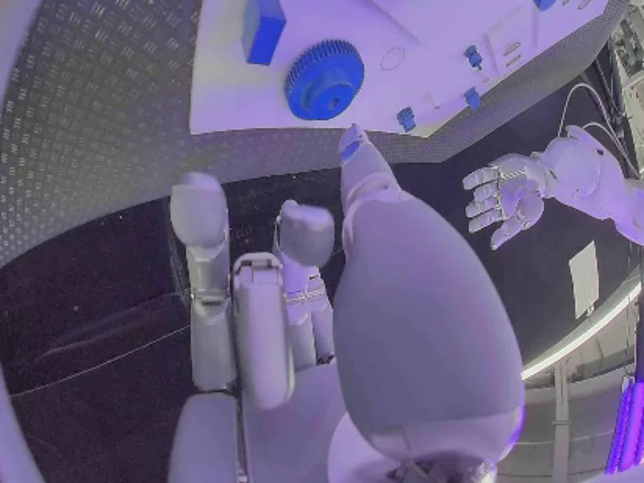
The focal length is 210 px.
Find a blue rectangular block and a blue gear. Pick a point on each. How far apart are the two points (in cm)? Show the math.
Blue rectangular block: at (263, 19), depth: about 6.3 cm
Blue gear: at (325, 80), depth: about 12.6 cm
Difference in the image plane: about 2.3 cm
Depth difference = 12.6 - 6.3 = 6.3 cm
Total distance = sqrt(difference in the image plane^2 + depth difference^2) = sqrt(2.3^2 + 6.3^2) = 6.7 cm
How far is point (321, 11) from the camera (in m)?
0.094
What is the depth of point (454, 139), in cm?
50.2
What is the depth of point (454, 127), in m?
0.405
